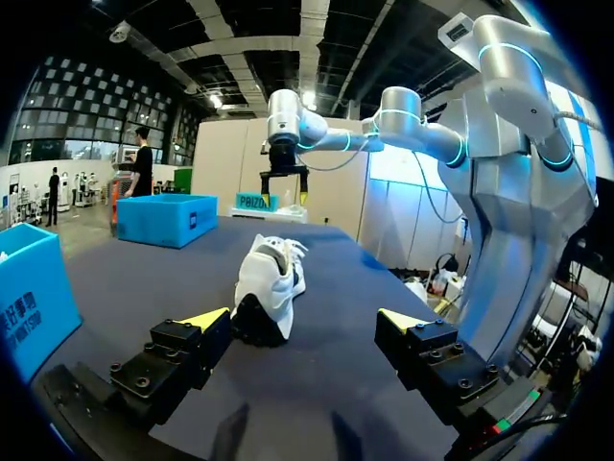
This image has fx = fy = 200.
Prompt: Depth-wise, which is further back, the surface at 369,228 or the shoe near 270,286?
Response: surface at 369,228

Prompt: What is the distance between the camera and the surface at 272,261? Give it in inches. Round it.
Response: 9

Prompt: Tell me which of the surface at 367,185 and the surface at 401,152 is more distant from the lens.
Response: surface at 367,185

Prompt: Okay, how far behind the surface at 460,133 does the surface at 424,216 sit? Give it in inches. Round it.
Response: 74

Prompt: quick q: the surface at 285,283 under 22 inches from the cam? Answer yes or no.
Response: Yes.

